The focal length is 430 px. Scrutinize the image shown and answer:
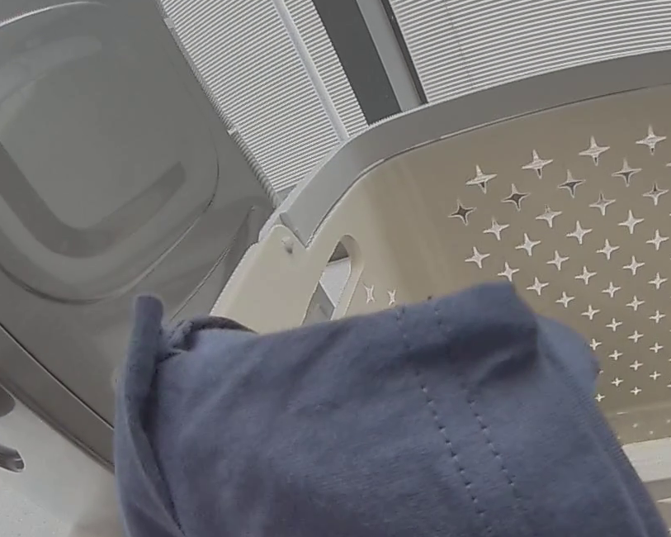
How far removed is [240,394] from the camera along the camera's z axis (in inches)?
3.20

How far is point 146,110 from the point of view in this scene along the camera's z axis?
0.443 metres

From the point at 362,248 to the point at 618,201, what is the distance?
7.28 inches

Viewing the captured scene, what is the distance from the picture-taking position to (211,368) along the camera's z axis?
0.088 m

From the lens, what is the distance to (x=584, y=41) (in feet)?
2.240

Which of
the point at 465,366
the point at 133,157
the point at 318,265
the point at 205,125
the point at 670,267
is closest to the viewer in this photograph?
the point at 465,366

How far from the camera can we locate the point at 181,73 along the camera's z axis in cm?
49.5

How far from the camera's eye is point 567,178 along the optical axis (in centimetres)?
27.3

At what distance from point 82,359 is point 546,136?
14.99 inches

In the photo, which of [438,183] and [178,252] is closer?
[438,183]

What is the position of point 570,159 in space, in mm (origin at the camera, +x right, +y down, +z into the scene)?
(155, -81, 267)

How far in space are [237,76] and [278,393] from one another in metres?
0.951

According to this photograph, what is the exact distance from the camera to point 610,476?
5.4 centimetres

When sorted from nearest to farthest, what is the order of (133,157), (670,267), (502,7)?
(670,267)
(133,157)
(502,7)

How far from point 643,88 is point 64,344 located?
0.449m

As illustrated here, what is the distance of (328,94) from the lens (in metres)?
0.865

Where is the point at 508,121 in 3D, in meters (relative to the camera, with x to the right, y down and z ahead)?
(0.109, -0.101, 0.269)

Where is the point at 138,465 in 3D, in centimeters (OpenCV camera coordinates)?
(-4.7, 4.2, 8.9)

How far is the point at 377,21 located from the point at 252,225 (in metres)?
0.441

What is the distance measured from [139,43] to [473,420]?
0.528 m

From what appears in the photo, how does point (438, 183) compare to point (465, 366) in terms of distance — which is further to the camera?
point (438, 183)

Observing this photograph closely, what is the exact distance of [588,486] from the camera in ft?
0.175

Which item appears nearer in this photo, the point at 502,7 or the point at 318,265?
the point at 318,265
